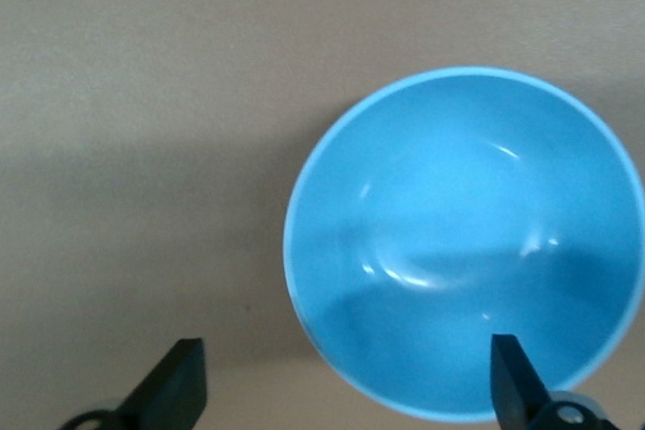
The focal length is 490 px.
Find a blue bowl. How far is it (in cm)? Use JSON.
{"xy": [468, 239], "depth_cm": 23.5}
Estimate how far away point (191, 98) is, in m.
0.228
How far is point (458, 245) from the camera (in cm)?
23.5
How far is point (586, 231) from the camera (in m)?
0.209
